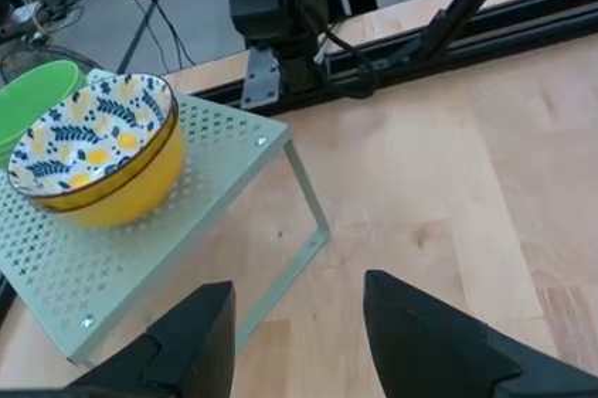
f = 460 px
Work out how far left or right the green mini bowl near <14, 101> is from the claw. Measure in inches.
9.3 inches to the left
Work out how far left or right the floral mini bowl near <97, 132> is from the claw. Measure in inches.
5.0 inches to the left
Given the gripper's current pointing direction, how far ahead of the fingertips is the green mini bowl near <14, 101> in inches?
Approx. 13.5 inches
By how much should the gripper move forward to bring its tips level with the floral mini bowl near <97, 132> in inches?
Approx. 9.7 inches
